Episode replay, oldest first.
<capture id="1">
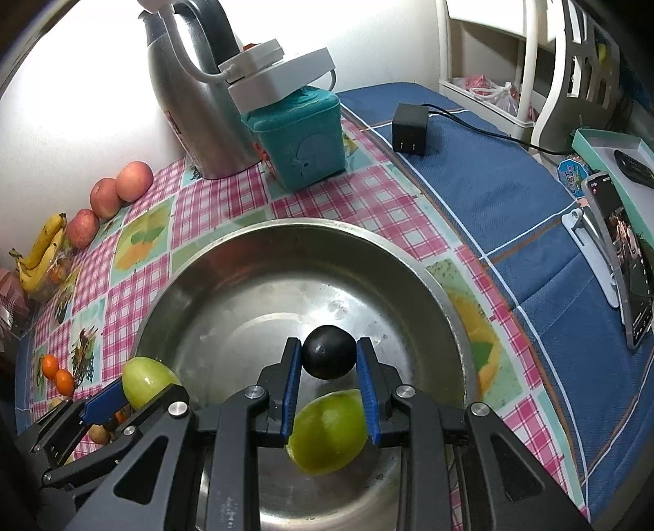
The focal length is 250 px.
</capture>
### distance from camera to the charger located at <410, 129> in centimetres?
21.4

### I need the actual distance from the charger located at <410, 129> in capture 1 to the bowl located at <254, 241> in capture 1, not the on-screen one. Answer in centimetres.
19.2

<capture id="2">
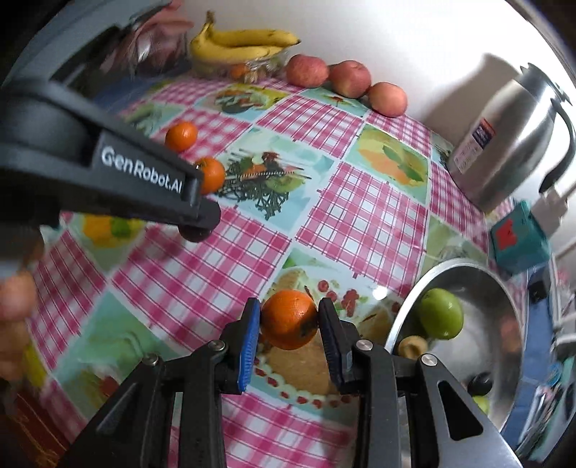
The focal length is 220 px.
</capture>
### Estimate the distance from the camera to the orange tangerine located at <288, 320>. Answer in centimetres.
11.3

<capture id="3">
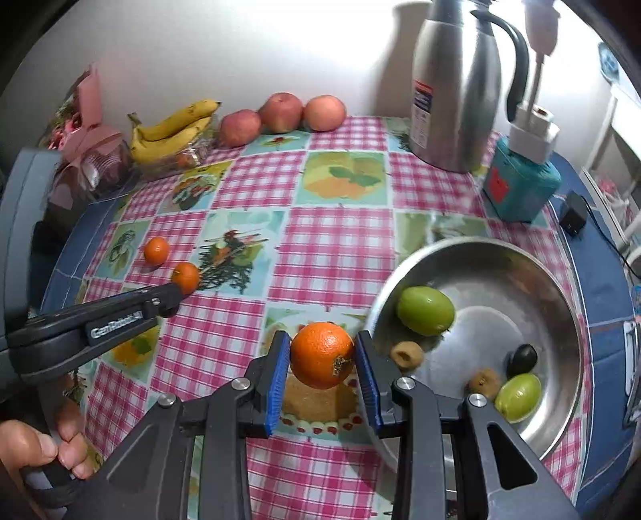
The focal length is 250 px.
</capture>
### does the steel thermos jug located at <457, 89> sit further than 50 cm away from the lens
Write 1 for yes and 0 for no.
0

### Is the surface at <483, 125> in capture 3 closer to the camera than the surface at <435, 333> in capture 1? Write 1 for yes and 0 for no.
0

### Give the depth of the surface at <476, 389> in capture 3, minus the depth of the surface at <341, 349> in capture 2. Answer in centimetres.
7.9

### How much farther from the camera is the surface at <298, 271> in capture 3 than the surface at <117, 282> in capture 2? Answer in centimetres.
9.6

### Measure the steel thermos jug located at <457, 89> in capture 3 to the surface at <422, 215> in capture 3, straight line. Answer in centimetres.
17.2

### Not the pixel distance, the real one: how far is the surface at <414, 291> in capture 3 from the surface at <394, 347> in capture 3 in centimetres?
4.8

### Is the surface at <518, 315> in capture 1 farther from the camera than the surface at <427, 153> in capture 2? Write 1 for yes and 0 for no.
0

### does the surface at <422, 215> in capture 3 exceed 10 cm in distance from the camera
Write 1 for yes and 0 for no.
1

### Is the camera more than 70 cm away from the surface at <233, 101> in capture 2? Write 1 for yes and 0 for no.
0

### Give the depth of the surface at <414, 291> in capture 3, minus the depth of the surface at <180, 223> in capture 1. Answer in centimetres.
-7.1

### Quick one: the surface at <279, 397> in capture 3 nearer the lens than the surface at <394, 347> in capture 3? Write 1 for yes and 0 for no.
1

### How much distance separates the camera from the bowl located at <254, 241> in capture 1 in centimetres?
18.2

